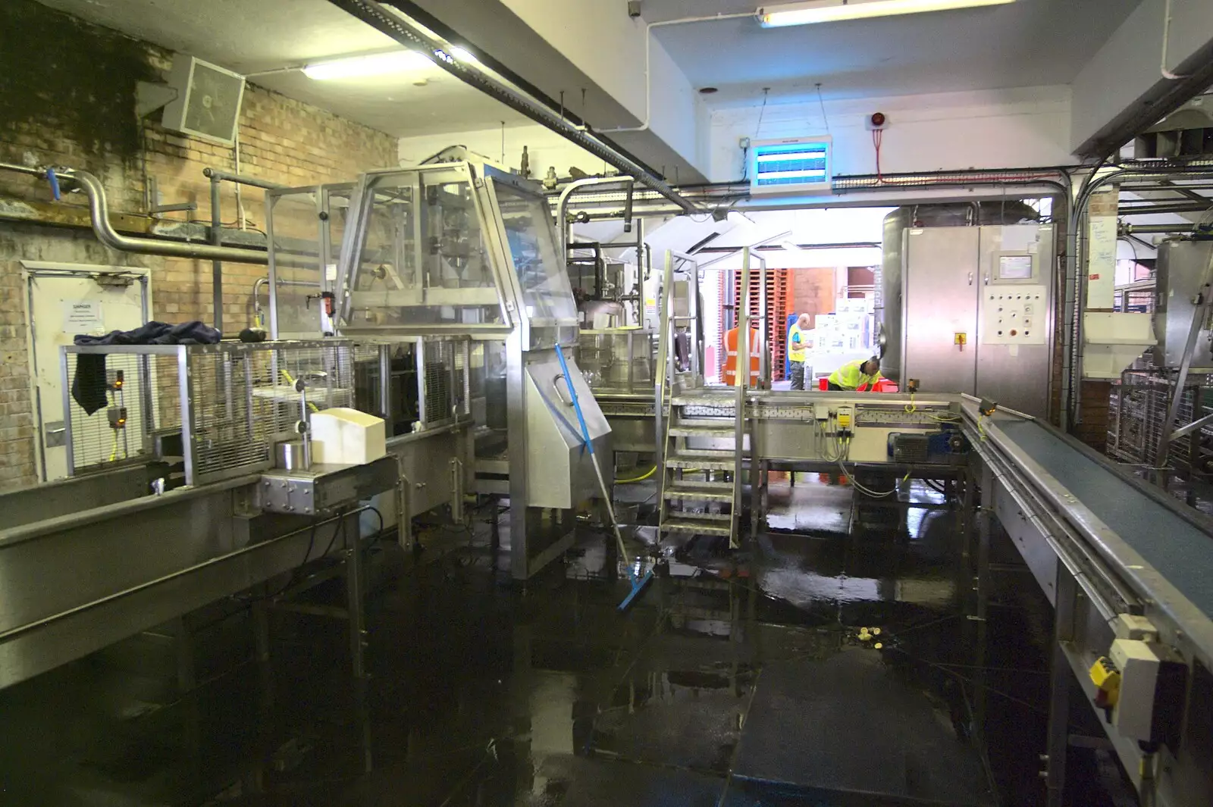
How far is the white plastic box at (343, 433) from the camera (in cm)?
297.3
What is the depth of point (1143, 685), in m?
1.288
